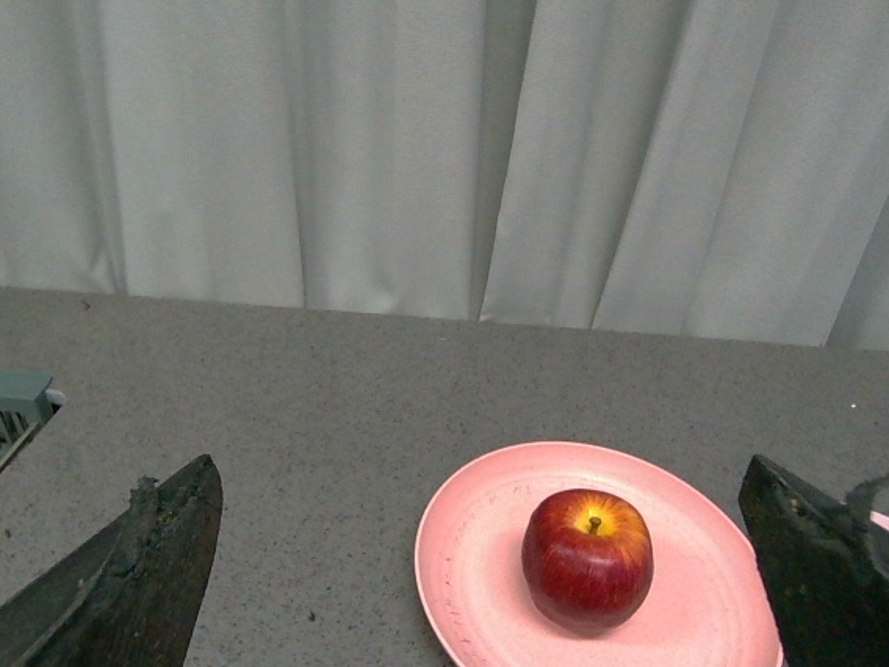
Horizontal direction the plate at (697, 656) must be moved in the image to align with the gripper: left.
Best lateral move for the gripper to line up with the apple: right.
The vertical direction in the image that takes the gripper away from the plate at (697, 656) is up.
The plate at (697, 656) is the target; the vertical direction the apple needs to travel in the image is down.
